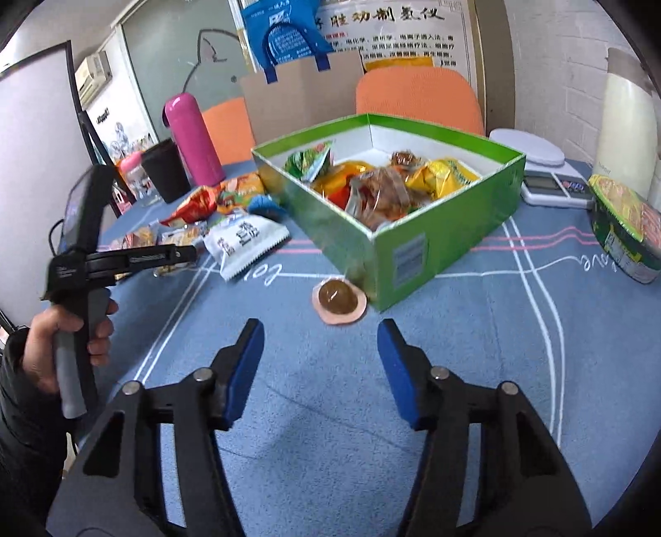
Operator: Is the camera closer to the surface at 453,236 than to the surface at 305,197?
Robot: Yep
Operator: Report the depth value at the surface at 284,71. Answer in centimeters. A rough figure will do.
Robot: 65 cm
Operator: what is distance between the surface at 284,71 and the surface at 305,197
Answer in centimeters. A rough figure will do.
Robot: 73 cm
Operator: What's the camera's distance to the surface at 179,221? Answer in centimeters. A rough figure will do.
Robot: 32 cm
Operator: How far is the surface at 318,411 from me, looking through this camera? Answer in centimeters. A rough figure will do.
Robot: 13 cm
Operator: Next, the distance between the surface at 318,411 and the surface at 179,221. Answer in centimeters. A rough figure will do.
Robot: 31 cm
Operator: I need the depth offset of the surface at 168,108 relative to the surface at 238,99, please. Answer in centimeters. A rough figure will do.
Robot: -47 cm
